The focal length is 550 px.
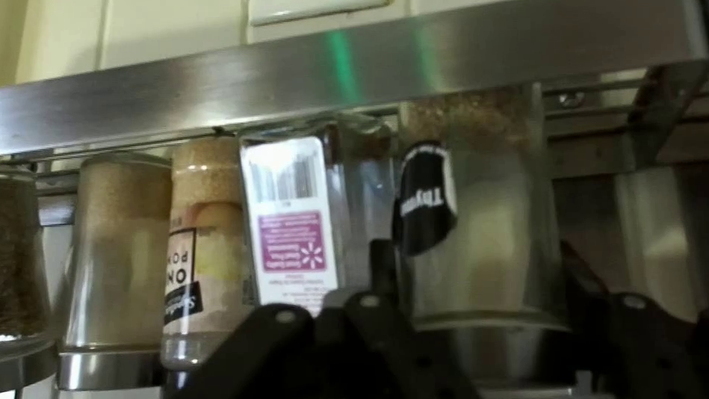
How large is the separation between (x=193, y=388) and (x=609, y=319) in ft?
0.286

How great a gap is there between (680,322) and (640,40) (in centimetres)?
6.8

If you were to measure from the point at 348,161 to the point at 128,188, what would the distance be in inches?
3.61

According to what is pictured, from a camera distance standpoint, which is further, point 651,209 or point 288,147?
point 651,209

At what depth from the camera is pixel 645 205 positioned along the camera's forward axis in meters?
0.201

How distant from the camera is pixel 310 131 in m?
0.169

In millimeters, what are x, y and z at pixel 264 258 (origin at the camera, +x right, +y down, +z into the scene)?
(-29, 19, 175)

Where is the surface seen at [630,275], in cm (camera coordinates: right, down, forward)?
(10.0, 2.8, 19.6)

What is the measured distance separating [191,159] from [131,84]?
0.039 metres

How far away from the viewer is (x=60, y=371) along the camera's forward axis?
19.6cm

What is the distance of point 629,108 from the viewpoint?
189 millimetres

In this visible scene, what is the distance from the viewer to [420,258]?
0.472 ft

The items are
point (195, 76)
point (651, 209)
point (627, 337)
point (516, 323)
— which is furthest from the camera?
point (651, 209)

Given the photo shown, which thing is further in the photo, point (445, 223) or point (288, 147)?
point (288, 147)

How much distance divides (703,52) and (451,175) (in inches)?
2.59

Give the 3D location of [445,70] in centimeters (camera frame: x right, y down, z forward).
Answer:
(2.4, -3.4, 14.5)

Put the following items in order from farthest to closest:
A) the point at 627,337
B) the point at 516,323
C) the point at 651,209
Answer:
the point at 651,209 → the point at 516,323 → the point at 627,337

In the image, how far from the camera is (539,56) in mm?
140

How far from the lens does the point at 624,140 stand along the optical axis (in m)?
0.206

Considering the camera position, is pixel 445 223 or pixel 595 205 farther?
pixel 595 205

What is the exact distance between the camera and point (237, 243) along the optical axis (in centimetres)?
19.0

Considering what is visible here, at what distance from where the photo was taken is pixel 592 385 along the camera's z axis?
13.1 cm
